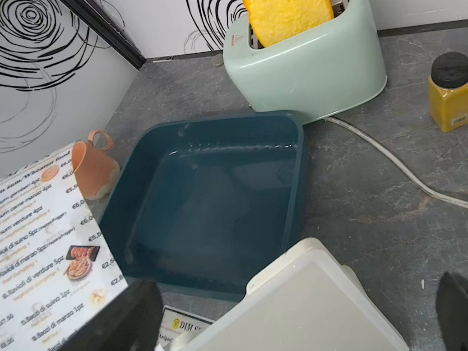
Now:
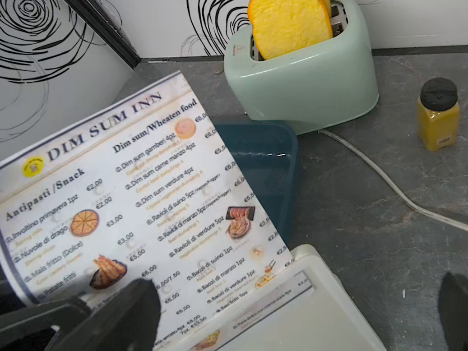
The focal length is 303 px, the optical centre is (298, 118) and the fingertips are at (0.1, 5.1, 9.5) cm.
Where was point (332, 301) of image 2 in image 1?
[344, 297]
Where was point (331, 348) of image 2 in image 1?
[347, 345]
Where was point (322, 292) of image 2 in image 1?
[332, 288]
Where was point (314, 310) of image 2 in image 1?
[325, 308]
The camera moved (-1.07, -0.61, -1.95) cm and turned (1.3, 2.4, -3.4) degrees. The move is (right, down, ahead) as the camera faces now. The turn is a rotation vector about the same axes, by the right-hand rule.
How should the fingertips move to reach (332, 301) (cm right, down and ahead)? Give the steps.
Match in image 1: (344, 297)
Lens distortion: small
With the camera's turn undone = (344, 297) rotated by (-1.3, -2.4, 3.4) degrees = (321, 308)
Shift in x = 321 − 332 = -11 px
Pixels from centre = 321 − 298 = 23 px
Depth = (focal length × move right − pixels from centre × move ahead) ÷ shift = (303 × (-1.07) − 23 × (-1.95)) ÷ (-11) = (-324.21 − (-44.85)) ÷ (-11) = -279.36 ÷ (-11) = 25.4 cm
Right of the camera ≈ 2.9 cm
Down from the camera ≈ 14.3 cm
From the fingertips = (right, down, depth) − fingertips = (2.9, 14.3, 25.4) − (0.1, 5.1, 9.5) = (2.8, 9.2, 15.9) cm
Between the fingers? no
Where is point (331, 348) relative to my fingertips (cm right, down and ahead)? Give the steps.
Match in image 1: (347, 345)
Lens distortion: small
With the camera's turn undone = (347, 345) rotated by (-1.3, -2.4, 3.4) degrees = (321, 357)
Shift in x = 321 − 331 = -10 px
Pixels from centre = 321 − 298 = 23 px
Depth = (focal length × move right − pixels from centre × move ahead) ÷ shift = (303 × (-1.07) − 23 × (-1.95)) ÷ (-10) = (-324.21 − (-44.85)) ÷ (-10) = -279.36 ÷ (-10) = 27.9 cm
Right of the camera ≈ 3.1 cm
Down from the camera ≈ 19.7 cm
From the fingertips = (right, down, depth) − fingertips = (3.1, 19.7, 27.9) − (0.1, 5.1, 9.5) = (3.0, 14.6, 18.4) cm
Between the fingers? no
